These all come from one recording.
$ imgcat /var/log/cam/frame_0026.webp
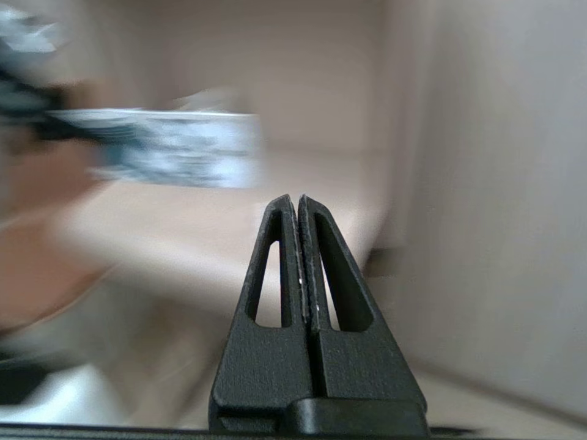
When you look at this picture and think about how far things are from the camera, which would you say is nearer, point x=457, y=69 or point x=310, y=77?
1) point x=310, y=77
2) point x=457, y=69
2

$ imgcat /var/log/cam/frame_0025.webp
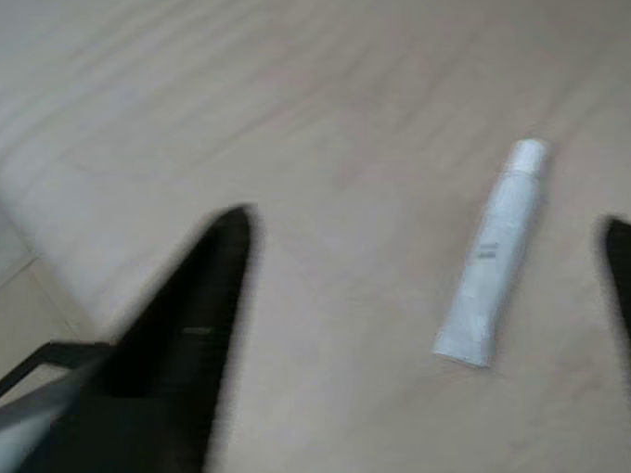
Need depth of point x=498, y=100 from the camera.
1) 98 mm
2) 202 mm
2

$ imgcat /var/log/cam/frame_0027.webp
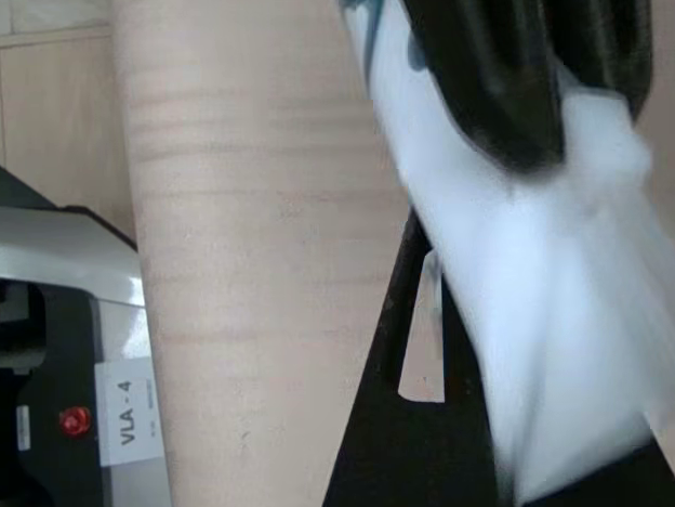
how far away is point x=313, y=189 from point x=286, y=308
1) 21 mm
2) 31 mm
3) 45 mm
3

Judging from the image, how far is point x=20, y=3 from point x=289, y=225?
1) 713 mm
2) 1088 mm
2

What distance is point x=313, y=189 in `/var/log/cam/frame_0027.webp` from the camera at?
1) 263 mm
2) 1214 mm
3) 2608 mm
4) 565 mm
1

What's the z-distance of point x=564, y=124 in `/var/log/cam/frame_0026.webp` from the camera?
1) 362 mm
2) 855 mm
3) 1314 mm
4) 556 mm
4

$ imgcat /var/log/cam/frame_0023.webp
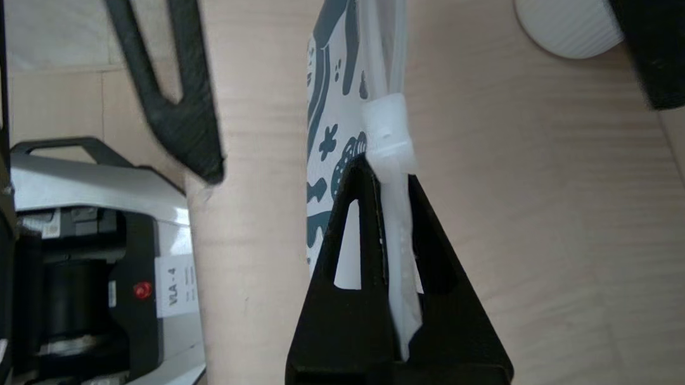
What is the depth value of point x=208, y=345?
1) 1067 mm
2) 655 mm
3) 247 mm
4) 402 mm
3

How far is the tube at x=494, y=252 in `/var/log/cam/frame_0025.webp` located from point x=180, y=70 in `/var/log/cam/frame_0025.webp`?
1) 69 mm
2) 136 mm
2

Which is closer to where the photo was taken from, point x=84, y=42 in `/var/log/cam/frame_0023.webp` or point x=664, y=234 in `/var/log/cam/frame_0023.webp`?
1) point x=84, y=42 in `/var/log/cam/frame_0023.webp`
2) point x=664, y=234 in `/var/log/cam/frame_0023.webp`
2

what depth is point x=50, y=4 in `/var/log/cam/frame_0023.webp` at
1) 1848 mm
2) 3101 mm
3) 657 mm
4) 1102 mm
4

